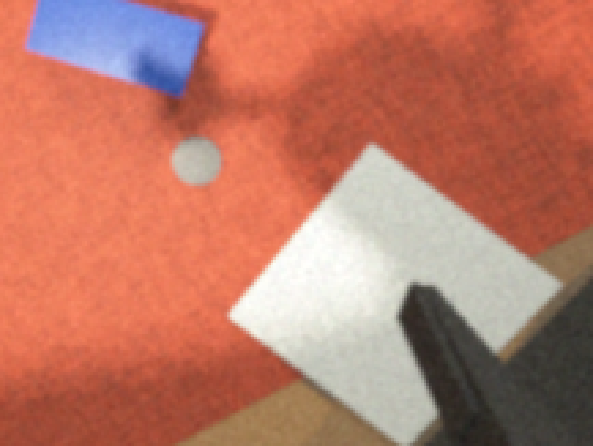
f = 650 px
Question: Need depth of the block at <113, 36> from the camera.
Answer: 0.255 metres

Question: Estimate the real-world distance between the block at <113, 36> and the coin at <198, 160>.
Answer: 0.072 metres

Question: Report the point-to-point distance between the surface at <553, 387> and the tile at <364, 280>.
Answer: 1.045 metres

Question: Need depth of the coin at <198, 160> from the camera.
Answer: 0.300 metres

Question: Any idea how far the surface at <66, 157> is from the surface at <274, 283>?
Answer: 0.115 metres

Question: Please determine how far apart the surface at <479, 203> and the surface at <285, 425> are.
Answer: 0.140 metres

